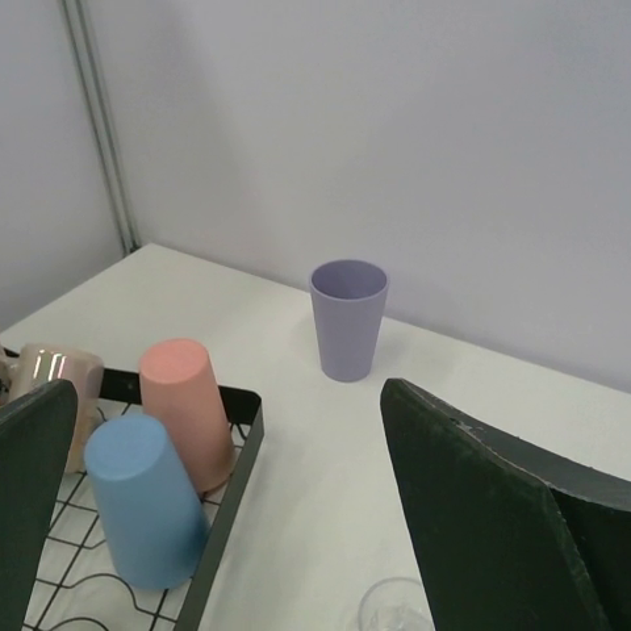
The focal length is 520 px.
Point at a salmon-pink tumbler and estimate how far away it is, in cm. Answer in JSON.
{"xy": [180, 395], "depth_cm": 43.0}
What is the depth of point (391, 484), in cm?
50.4
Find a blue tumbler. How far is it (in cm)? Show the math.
Position in the image: (154, 522)
Opposite edges: (100, 515), (193, 487)
Size in pixels = sqrt((193 - 100)**2 + (515 - 487)**2) = 97 px
Actual size ~ 7.3 cm
Depth = focal length * actual size / size in pixels = 520 * 7.3 / 97 = 39.1 cm
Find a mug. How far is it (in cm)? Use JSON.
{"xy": [40, 364], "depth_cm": 50.5}
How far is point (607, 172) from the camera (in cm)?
49.0
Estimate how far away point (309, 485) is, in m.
0.51
